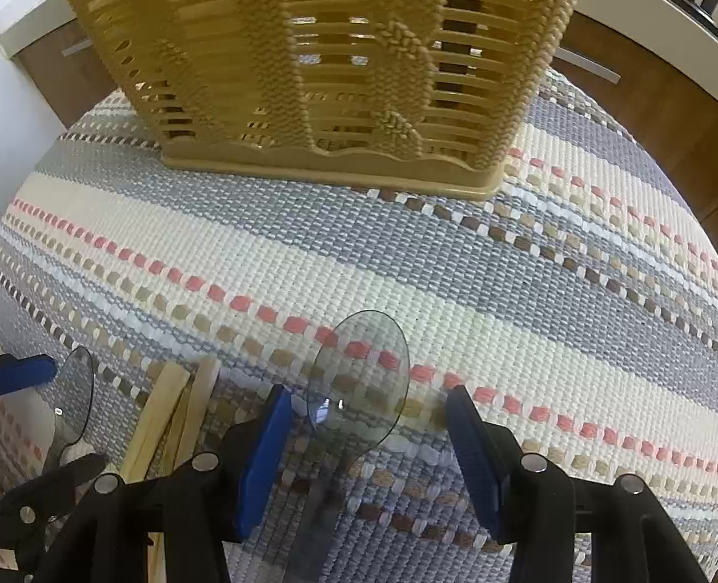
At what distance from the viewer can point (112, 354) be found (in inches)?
5.27

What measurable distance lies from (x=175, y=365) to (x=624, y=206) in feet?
0.78

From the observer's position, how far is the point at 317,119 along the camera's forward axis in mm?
124

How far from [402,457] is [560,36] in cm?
15.2

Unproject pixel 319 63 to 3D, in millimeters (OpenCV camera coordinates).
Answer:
(-14, -75, 98)

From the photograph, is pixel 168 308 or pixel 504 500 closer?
pixel 504 500

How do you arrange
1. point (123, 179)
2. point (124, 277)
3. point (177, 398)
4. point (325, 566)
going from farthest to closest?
1. point (123, 179)
2. point (124, 277)
3. point (177, 398)
4. point (325, 566)

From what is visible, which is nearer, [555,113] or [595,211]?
[595,211]

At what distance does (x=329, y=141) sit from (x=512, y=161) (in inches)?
3.72

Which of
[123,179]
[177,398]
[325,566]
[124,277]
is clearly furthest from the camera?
[123,179]

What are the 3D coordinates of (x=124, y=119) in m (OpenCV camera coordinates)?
(-0.174, -0.129, 0.195)

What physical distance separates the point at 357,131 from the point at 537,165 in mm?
99

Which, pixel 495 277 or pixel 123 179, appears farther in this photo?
pixel 123 179

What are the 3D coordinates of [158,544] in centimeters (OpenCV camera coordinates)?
(-8.5, 10.3, 10.0)

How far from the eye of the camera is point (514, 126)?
11.0 cm

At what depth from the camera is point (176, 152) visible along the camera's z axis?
6.27 inches

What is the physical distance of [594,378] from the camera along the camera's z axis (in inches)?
4.80

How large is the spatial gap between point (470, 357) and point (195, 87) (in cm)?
15.4

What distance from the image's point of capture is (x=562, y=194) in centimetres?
15.4

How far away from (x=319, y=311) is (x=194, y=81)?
0.11m

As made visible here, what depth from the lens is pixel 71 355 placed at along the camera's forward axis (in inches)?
5.28

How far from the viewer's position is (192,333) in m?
0.14

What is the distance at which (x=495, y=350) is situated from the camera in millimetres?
129
